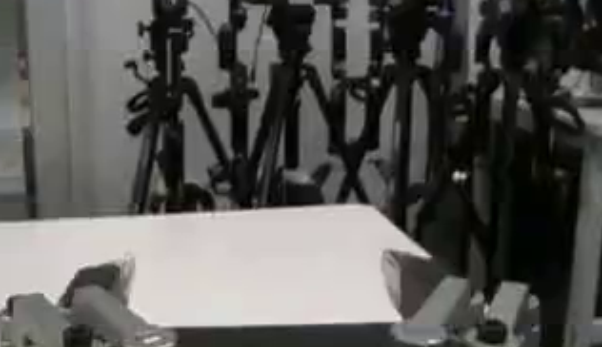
Is pixel [492, 105] nearer to the camera than pixel [6, 178], or the other way round?
Answer: Pixel [6, 178].
From where this photo was taken, how far away is pixel [294, 317]?
Answer: 1.7ft.
From where the camera stands, is pixel [25, 183] or pixel [547, 285] closer?
Answer: Pixel [25, 183].
Work out how far pixel [292, 176] is from the camera's viewpoint.
Answer: 4.7ft.
Report the depth value at pixel [450, 134].
Answer: 4.7ft.
